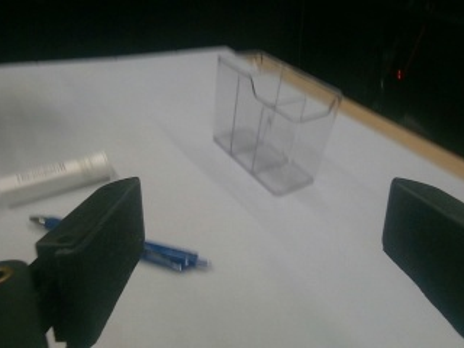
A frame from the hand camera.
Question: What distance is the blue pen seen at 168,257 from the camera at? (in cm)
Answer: ~23 centimetres

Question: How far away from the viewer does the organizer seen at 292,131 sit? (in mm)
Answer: ~267 millimetres

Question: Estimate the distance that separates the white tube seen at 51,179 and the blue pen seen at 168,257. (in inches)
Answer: ~5 inches

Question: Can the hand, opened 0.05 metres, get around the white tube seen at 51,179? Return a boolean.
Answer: true

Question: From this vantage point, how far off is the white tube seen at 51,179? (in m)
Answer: ~0.27 metres

